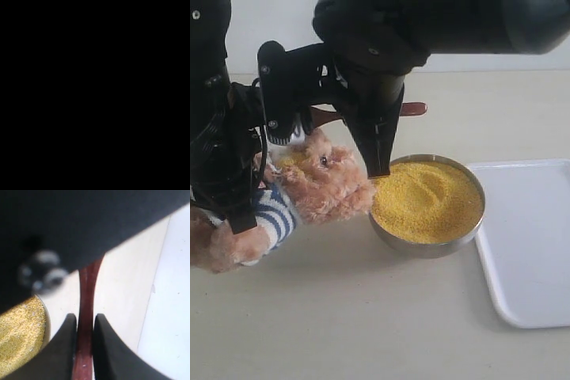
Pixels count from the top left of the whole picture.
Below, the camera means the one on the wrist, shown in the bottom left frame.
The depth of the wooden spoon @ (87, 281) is 101 mm.
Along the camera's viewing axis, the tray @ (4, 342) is 218 mm out.
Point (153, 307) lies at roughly 513 mm from the camera.
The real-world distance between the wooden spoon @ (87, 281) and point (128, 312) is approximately 386 mm.
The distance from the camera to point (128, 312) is 472 mm.
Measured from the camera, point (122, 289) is 431 mm away.
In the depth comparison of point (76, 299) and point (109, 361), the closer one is point (109, 361).
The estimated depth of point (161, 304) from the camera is 495 mm.
